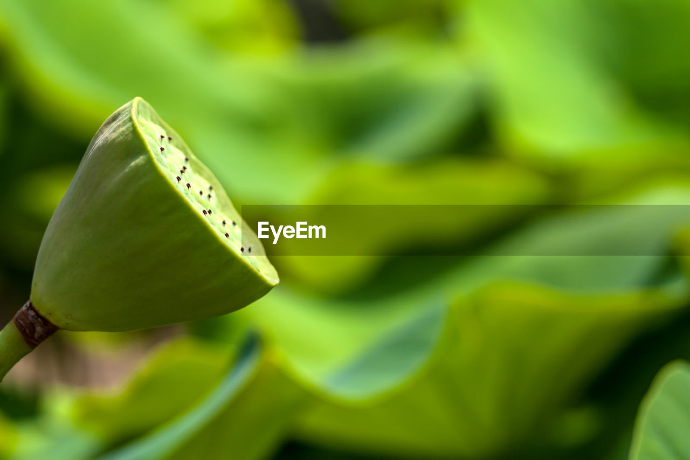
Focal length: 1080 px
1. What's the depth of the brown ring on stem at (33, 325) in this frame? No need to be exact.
42 centimeters
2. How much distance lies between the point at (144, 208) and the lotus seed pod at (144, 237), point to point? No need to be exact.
1 centimeter
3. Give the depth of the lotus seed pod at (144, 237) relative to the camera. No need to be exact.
41 centimeters
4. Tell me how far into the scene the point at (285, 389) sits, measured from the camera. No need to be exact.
61 centimeters
